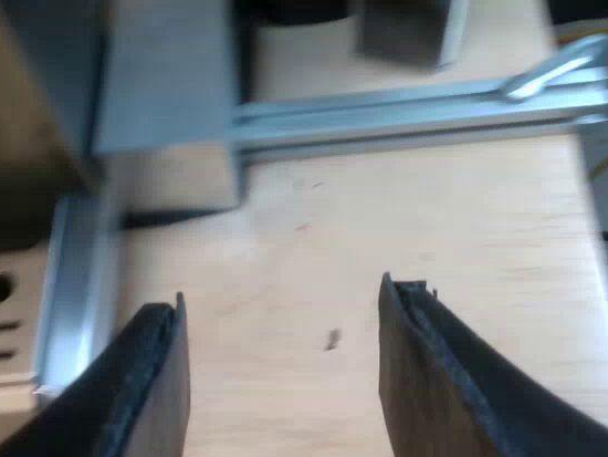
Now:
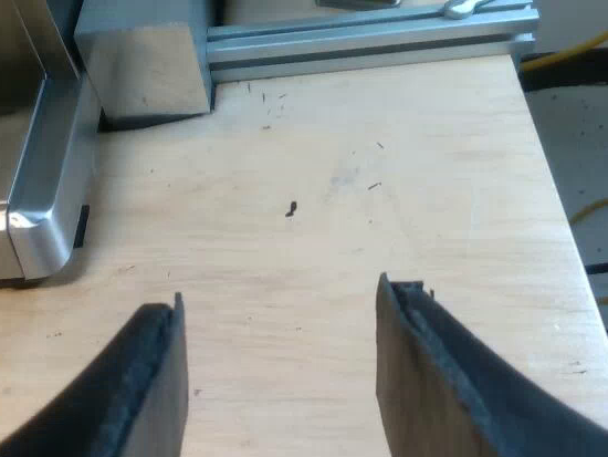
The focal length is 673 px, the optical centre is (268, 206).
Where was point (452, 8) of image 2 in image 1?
[509, 93]
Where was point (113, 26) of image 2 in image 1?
[132, 142]
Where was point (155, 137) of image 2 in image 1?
[181, 237]
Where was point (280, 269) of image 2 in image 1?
[324, 423]
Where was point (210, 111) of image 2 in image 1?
[239, 204]
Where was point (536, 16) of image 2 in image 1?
[606, 100]
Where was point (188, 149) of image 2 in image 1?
[218, 255]
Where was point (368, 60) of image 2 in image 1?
[412, 141]
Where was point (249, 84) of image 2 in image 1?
[282, 166]
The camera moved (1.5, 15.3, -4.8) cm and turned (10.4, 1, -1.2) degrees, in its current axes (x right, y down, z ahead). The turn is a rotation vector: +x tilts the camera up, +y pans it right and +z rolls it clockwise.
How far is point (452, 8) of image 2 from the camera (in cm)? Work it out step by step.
Same point in image 1: (509, 93)
Lens distortion: small
Corrected for the turn = (509, 93) rotated by (-10.4, -1, 1.2) degrees = (494, 221)
Parallax in y = 221 - 8 = 213 px
Pixels from centre = 221 - 206 = 15 px
Depth = (focal length · move down - pixels from centre · move ahead) / parallax = (673 · 15.3 - 15 · (-4.8)) / 213 = (10296.9 - (-72)) / 213 = 10368.9 / 213 = 48.7 cm
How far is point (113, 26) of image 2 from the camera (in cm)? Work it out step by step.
Same point in image 1: (132, 142)
Lens distortion: small
Corrected for the turn = (132, 142) rotated by (-10.4, -1, 1.2) degrees = (120, 262)
Parallax in y = 262 - 26 = 236 px
Pixels from centre = 262 - 206 = 56 px
Depth = (focal length · move down - pixels from centre · move ahead) / parallax = (673 · 15.3 - 56 · (-4.8)) / 236 = (10296.9 - (-268.8)) / 236 = 10565.7 / 236 = 44.8 cm
